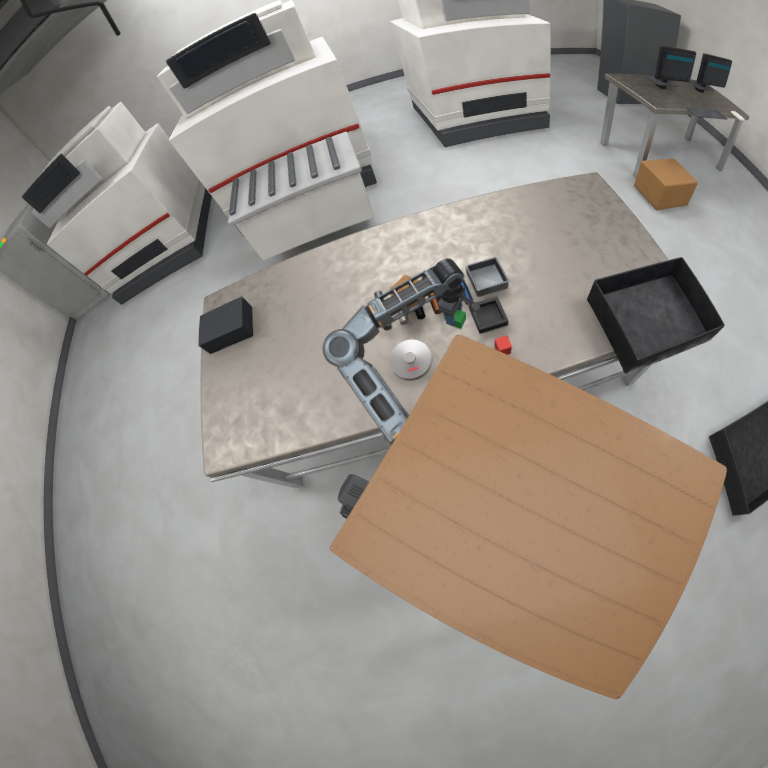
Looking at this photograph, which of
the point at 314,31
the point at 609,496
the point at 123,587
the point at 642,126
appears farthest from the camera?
the point at 314,31

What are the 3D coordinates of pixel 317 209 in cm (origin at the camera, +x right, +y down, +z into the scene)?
(-47.4, -124.4, 235.9)

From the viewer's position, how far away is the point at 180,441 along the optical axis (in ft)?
8.218

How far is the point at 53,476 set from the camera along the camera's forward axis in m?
2.839

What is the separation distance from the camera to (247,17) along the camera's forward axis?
1.360 meters

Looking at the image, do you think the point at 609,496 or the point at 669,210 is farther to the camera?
the point at 669,210

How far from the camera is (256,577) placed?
199.7 centimetres

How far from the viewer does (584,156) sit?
2.612 m

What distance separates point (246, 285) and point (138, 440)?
6.390 ft

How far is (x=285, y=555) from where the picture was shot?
201.3 centimetres

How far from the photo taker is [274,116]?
2.210 metres

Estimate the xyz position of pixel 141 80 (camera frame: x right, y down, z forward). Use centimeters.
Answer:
(-325.1, -406.9, 285.6)

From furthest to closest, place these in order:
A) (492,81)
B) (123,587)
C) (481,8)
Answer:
(492,81), (123,587), (481,8)

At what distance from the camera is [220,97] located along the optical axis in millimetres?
2085

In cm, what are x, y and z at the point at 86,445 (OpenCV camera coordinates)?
(-305.2, 63.1, 281.6)

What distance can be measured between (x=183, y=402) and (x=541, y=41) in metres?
4.452

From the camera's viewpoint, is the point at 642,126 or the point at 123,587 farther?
the point at 642,126

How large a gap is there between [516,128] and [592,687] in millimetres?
4086

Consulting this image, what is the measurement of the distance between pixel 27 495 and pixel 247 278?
3633 millimetres

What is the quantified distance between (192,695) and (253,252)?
378.6 cm

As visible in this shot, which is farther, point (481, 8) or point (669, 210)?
point (669, 210)

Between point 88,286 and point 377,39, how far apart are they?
16.224 ft

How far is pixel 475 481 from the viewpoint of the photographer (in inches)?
28.15
